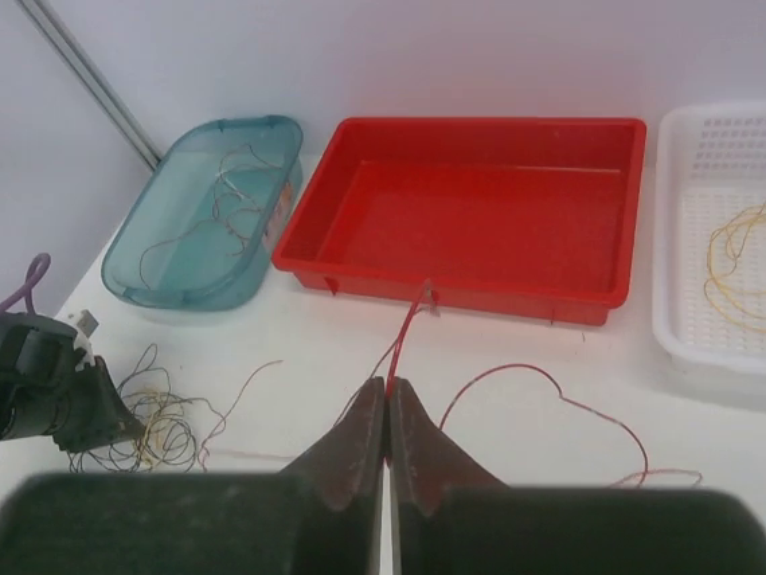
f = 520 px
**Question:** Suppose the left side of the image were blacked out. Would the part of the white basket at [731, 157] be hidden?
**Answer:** No

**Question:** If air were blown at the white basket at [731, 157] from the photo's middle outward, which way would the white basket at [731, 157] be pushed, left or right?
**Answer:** Right

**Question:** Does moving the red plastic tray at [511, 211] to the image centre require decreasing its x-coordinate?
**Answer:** Yes

